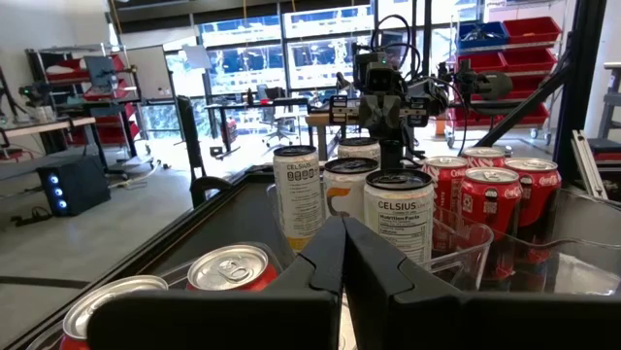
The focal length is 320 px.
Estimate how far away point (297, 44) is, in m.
4.152
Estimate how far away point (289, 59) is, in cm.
422.0
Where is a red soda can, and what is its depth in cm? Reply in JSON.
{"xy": [76, 333], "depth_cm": 18.5}
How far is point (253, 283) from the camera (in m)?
0.230
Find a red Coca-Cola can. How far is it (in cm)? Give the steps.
Position in the image: (234, 267)
Edges: (191, 267), (275, 268)
Size in the image = sqrt((275 - 191)^2 + (268 - 267)^2) = 84 px
Actual size: about 6.5 cm
Distance from the camera = focal length * actual size / size in the image = 320 * 6.5 / 84 = 24.8 cm
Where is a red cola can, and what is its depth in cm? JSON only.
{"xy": [490, 195], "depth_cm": 35.1}
